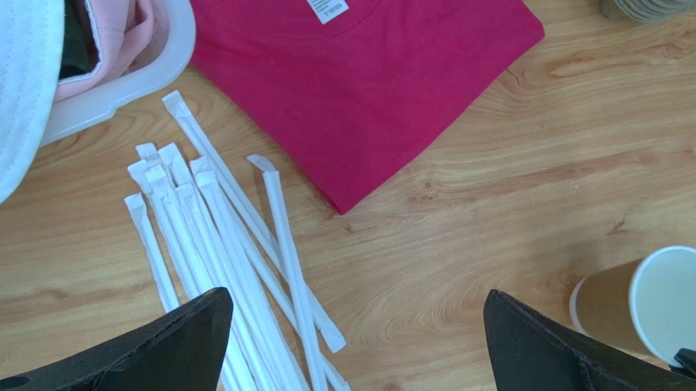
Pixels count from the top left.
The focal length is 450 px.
### For this image, determine the depth of the white paper straws at (242, 282).
(a) 35.0 cm (b) 19.2 cm
a

### Am I to the right of the white paper straws at (242, 282), meaning I should slide left?
(a) Yes (b) No
a

